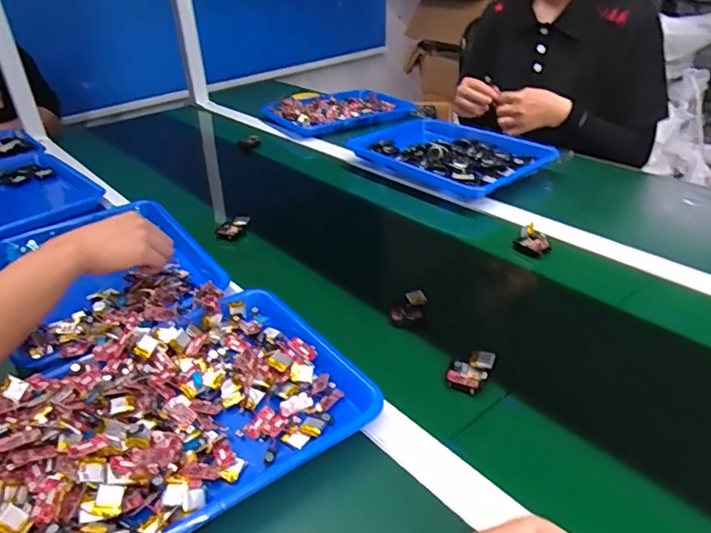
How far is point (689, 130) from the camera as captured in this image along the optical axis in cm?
163.5

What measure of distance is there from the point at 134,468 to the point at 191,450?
0.048m

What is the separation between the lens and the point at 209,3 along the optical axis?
1475 millimetres

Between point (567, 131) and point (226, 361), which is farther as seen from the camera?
point (567, 131)

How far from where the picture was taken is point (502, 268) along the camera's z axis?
128.6 centimetres

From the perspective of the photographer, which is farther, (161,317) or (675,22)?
(675,22)

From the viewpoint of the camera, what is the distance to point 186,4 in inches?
50.77

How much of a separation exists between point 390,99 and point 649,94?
54.5 cm

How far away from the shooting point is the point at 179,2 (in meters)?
1.262

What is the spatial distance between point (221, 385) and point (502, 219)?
48.0 cm

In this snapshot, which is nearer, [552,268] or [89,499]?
[89,499]

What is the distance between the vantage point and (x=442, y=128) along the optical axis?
1.101 m

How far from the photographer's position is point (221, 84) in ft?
5.707

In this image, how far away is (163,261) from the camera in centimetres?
63.1

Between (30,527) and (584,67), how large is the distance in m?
1.077

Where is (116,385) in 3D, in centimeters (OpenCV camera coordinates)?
(-22.3, 11.1, 48.7)

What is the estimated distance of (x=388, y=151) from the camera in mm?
1006

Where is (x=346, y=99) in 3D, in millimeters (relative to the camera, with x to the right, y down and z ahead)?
(-22, -391, 1246)

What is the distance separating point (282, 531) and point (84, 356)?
27.4 cm

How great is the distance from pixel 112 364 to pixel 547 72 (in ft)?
3.182

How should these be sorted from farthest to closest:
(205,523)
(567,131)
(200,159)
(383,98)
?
(200,159)
(383,98)
(567,131)
(205,523)

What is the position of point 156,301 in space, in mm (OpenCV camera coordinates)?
(-224, 40, 588)

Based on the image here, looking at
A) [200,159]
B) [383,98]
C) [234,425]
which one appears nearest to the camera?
[234,425]
